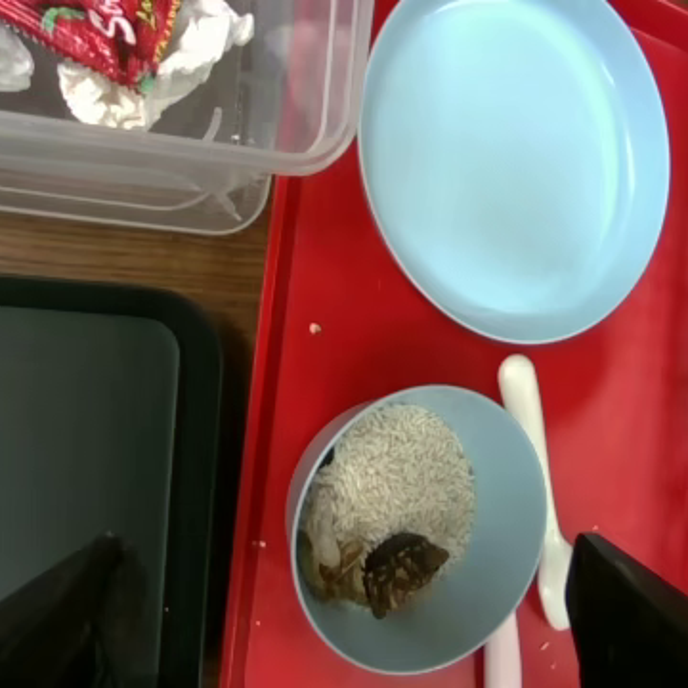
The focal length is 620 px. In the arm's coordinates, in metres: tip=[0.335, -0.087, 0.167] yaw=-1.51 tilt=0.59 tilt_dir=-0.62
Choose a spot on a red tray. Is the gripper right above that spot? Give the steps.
Red tray: pixel (358, 343)
Going straight down, the gripper lands at: (195, 425)
Offset right in the picture: about 0.075 m
Offset up in the picture: about 0.032 m
Picture right, in the arm's axes = (cos(yaw), sin(yaw)) = (cos(-1.51), sin(-1.51)) = (0.061, -0.998)
Picture up, in the arm's axes = (-sin(yaw), cos(yaw)) = (0.998, 0.061)
Move = offset right * picture right + offset up * picture up = 0.075 * (0.061, -0.998) + 0.032 * (0.998, 0.061) = (0.037, -0.073) m
Goal = tip + move = (0.335, -0.087) + (0.037, -0.073) = (0.372, -0.160) m
Distance to move = sqrt(0.037^2 + (-0.073)^2) = 0.082 m
Lined up (within 0.02 m)? 0.082 >= 0.02, so no
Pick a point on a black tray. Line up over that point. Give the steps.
Black tray: pixel (178, 650)
Going straight down, the gripper lands at: (195, 425)
Offset right in the picture: about -0.006 m
Offset up in the picture: about -0.093 m
Picture right, in the arm's axes = (cos(yaw), sin(yaw)) = (cos(-1.51), sin(-1.51)) = (0.061, -0.998)
Picture up, in the arm's axes = (-sin(yaw), cos(yaw)) = (0.998, 0.061)
Move = offset right * picture right + offset up * picture up = -0.006 * (0.061, -0.998) + (-0.093) * (0.998, 0.061) = (-0.093, 0.000) m
Goal = tip + move = (0.335, -0.087) + (-0.093, 0.000) = (0.242, -0.087) m
Distance to move = sqrt((-0.093)^2 + 0.000^2) = 0.093 m
Already lined up (within 0.02 m)? 0.093 >= 0.02, so no
